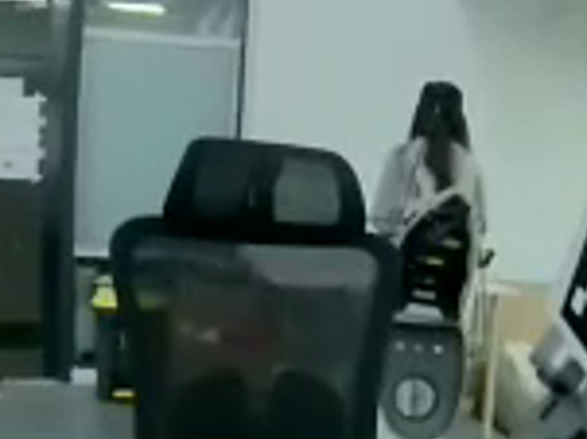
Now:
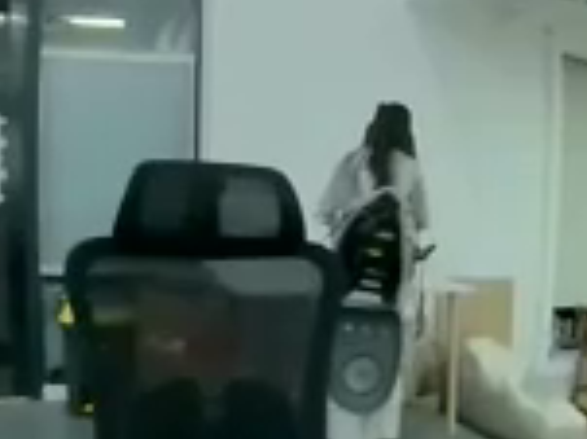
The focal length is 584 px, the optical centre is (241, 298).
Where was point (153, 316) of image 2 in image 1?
[188, 304]
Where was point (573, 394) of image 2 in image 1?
out of view
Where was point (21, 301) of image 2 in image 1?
[53, 282]
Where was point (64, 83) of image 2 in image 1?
[105, 64]
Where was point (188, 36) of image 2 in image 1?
[233, 22]
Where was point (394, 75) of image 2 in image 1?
[444, 68]
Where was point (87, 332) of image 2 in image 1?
[124, 316]
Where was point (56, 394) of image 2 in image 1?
[85, 378]
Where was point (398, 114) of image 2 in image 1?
[451, 98]
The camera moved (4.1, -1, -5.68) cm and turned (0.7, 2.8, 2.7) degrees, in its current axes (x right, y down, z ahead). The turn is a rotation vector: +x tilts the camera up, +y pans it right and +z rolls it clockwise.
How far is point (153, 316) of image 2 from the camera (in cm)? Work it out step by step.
In image 1: (188, 304)
Lens distortion: small
Without the rotation = (188, 304) rotated by (-0.7, -2.8, -2.7) degrees = (160, 314)
Shift in x = 160 - 153 = 7 px, too small to triangulate
Depth ~ 102.7 cm
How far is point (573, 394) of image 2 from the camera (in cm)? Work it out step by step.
In image 1: out of view, so can't triangulate
Depth ~ 395.5 cm
